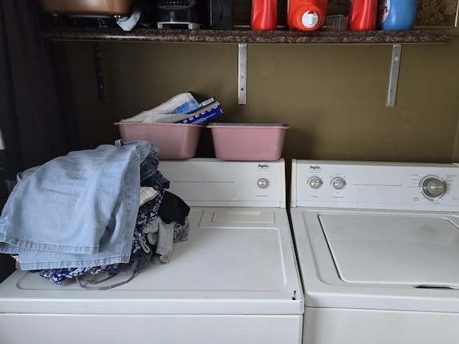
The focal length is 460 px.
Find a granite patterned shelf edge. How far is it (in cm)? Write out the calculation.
Location: (235, 37)
Endpoints: (42, 34), (450, 37)
Span in pixels = √((450 − 42)² + (37 − 34)²) = 408 px
True span ≈ 143.2 cm
Depth = focal length × true span ÷ span in pixels = 460 × 143.2 ÷ 408 = 161.5 cm
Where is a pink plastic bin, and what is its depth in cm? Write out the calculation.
Location: (164, 137)
Endpoints: (114, 123), (197, 144)
Span in pixels = √((197 − 114)² + (144 − 123)²) = 86 px
True span ≈ 33.0 cm
Depth = focal length × true span ÷ span in pixels = 460 × 33.0 ÷ 86 = 176.5 cm
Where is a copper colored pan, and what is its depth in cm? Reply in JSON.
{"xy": [85, 2], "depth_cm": 153.2}
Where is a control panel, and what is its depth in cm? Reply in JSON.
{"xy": [379, 185], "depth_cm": 183.4}
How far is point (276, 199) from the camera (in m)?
1.814
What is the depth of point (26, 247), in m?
1.278
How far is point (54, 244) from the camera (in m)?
1.274
